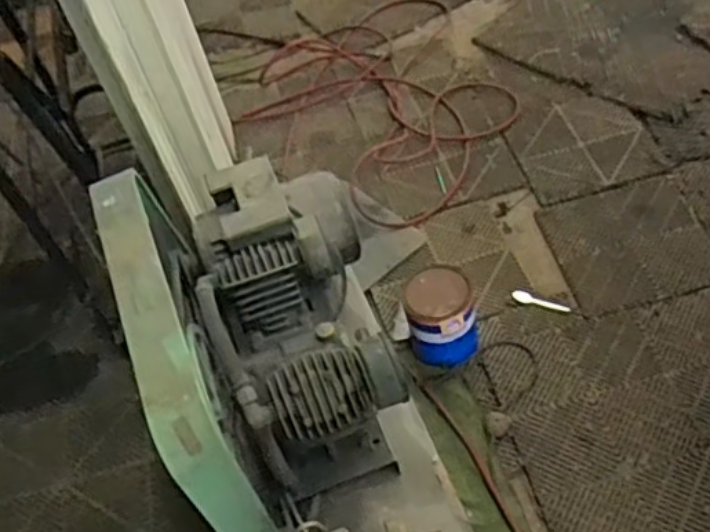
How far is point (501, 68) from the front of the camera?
2.58 m

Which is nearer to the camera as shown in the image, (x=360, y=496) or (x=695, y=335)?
(x=360, y=496)

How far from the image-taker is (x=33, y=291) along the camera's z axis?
2205mm

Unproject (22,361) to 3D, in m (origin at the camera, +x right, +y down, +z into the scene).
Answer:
(-0.801, 0.238, 1.962)

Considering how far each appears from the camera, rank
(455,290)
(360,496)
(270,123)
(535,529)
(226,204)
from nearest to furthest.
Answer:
1. (360,496)
2. (226,204)
3. (535,529)
4. (455,290)
5. (270,123)

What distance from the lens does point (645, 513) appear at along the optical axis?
1.52 m

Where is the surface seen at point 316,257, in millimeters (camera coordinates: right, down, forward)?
(-54, -12, 1138)

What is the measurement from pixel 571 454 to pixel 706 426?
323mm

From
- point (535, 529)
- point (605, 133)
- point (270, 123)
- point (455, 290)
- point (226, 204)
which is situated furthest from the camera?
point (270, 123)

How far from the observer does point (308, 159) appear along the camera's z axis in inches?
95.80

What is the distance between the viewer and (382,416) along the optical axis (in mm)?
1257

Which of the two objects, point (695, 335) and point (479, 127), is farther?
point (479, 127)

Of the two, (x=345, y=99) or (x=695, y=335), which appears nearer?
(x=695, y=335)

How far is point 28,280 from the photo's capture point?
2.20m

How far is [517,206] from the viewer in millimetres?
2190

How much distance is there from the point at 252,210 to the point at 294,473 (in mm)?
443

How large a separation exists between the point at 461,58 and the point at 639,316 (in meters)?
1.20

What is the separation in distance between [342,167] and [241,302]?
4.301 ft

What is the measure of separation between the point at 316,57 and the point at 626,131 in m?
1.10

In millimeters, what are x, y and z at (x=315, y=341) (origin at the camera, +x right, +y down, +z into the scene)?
(-56, 111, 1127)

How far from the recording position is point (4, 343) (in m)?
2.22

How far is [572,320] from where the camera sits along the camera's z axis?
1869 millimetres

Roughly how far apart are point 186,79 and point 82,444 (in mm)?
880
